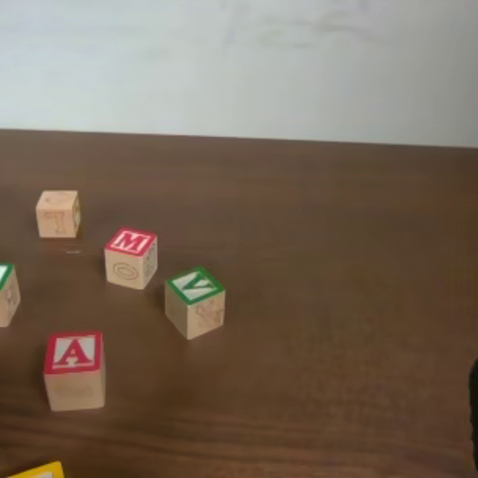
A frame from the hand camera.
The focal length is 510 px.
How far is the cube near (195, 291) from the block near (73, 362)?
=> 9.0 centimeters
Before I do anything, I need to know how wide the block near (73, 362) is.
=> 3.2 centimeters
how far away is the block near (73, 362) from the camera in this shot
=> 27.7 centimeters
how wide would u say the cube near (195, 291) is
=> 4.2 centimeters
